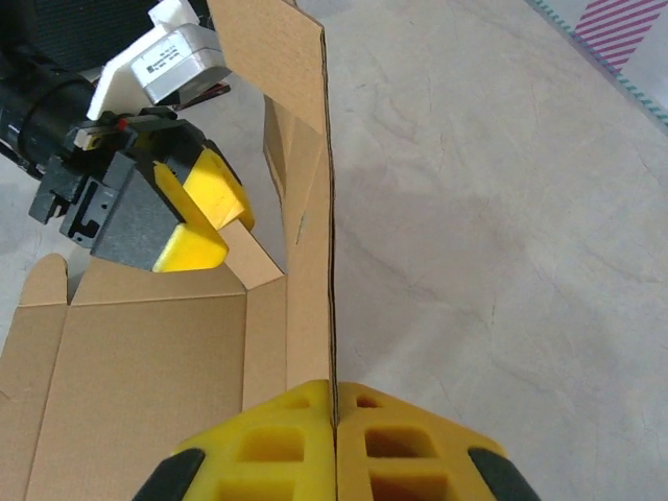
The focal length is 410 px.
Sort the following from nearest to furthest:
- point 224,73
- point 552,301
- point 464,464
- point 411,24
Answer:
point 464,464, point 224,73, point 552,301, point 411,24

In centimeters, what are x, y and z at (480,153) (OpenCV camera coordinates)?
(15.3, -9.9, 41.2)

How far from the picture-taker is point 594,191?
38.2 centimetres

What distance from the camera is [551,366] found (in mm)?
307

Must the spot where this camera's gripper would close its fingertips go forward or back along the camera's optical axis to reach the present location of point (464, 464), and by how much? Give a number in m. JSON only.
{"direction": "back", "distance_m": 0.034}

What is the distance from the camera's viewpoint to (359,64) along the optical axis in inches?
19.28

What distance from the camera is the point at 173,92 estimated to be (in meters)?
0.22

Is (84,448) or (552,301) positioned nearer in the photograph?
(84,448)

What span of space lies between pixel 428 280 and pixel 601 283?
5.61 inches

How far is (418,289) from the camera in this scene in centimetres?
34.4

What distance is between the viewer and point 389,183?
1.312ft

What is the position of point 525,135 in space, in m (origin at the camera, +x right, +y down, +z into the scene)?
(0.203, -0.121, 0.422)

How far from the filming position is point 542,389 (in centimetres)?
29.9

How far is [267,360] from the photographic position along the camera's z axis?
0.29 m

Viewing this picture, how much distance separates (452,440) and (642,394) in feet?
1.04

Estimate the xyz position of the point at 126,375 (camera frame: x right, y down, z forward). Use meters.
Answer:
(-0.148, 0.090, 0.298)

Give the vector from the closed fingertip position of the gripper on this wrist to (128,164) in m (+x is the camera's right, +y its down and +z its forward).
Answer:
(-0.103, -0.080, 0.115)

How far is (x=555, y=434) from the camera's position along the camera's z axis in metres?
0.28

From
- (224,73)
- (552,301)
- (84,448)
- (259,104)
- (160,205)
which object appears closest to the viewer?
(160,205)

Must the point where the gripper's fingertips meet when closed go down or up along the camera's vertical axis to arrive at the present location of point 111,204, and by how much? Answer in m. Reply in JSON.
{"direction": "up", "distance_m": 0.060}

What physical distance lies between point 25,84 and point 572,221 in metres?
0.42

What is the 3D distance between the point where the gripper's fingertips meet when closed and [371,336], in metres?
0.24

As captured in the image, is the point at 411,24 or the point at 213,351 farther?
the point at 411,24

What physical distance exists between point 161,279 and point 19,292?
140mm

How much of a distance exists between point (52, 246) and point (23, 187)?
9.2cm

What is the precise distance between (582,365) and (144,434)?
1.047 ft

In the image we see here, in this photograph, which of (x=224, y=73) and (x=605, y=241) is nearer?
(x=224, y=73)
